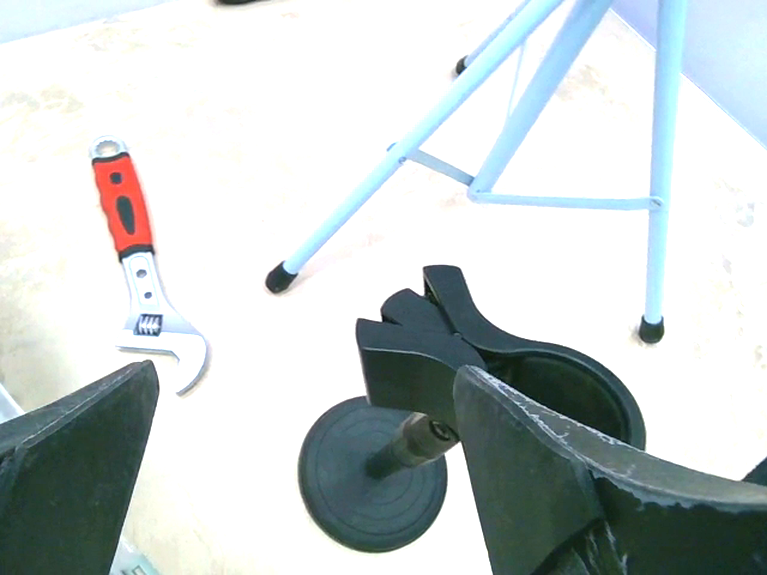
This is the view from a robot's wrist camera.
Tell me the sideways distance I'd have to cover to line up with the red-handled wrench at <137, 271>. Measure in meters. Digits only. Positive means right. -0.150
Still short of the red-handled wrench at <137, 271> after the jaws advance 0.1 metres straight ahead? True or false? true
